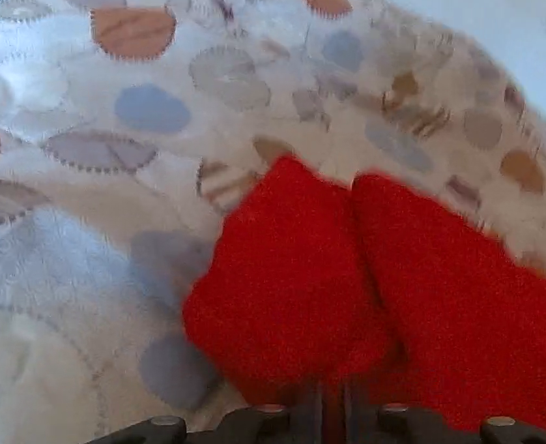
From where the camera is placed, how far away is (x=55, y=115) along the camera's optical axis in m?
0.266

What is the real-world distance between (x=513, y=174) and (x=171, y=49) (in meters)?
0.382

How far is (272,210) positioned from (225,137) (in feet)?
0.320

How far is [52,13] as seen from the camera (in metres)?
0.306

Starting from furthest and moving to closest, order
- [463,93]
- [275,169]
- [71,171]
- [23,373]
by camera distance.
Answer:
1. [463,93]
2. [275,169]
3. [71,171]
4. [23,373]

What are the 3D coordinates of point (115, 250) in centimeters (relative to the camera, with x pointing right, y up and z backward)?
(-6.4, -1.0, -19.1)

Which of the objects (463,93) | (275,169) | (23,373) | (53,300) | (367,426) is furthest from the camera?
(463,93)

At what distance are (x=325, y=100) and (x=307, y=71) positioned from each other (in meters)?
0.042

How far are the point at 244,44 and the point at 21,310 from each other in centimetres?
31.7

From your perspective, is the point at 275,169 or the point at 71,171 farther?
the point at 275,169

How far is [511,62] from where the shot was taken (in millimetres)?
1308

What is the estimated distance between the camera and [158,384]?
0.168 meters

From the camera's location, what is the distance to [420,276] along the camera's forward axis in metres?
0.227

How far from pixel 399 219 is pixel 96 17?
25.8 cm

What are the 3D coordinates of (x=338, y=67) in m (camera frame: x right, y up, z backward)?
(0.064, 0.160, -0.484)

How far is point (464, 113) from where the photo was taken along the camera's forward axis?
51.9 cm

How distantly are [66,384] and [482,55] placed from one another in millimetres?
670

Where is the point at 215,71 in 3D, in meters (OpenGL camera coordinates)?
(-0.046, 0.117, -0.368)

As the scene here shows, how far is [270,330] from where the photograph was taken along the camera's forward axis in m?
0.184

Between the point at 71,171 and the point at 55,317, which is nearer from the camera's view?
the point at 55,317

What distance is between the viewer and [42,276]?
170 mm

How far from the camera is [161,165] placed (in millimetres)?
263

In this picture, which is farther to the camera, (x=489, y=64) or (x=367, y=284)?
(x=489, y=64)
